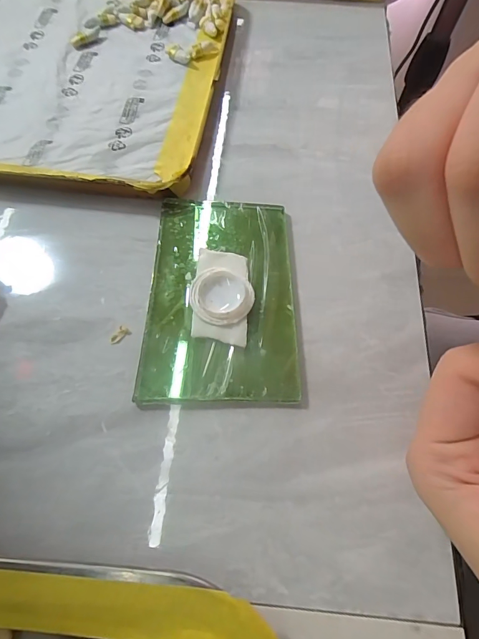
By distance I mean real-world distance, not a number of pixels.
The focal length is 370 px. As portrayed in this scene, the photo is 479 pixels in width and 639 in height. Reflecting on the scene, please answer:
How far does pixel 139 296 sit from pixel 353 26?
26.1 cm

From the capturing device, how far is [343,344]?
0.167 metres

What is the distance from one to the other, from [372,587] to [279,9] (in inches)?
14.09

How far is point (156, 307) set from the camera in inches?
6.61

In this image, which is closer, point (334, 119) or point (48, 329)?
point (48, 329)

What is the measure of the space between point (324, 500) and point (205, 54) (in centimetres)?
26.9

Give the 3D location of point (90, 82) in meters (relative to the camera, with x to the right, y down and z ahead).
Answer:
(-0.094, -0.150, 0.234)

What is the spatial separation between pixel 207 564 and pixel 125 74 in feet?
0.894

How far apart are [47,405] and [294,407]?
10.3 centimetres

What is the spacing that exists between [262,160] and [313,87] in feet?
0.235

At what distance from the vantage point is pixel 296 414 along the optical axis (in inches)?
6.06

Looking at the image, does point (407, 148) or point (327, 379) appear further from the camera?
point (327, 379)

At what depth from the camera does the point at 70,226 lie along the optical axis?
0.631ft

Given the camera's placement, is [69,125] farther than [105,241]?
Yes

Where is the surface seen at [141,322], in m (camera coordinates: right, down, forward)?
(-0.045, 0.001, 0.170)

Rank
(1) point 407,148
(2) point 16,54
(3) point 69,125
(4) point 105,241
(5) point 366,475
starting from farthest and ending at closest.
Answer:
1. (2) point 16,54
2. (3) point 69,125
3. (4) point 105,241
4. (5) point 366,475
5. (1) point 407,148

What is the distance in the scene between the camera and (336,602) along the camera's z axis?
0.127 meters

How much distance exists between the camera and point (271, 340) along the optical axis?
0.162 meters

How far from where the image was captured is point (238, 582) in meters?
0.129

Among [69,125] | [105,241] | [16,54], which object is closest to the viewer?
[105,241]

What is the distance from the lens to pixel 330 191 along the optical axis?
0.668 feet

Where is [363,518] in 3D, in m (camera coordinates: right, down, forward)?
(0.046, 0.074, 0.137)

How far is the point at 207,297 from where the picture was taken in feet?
0.547
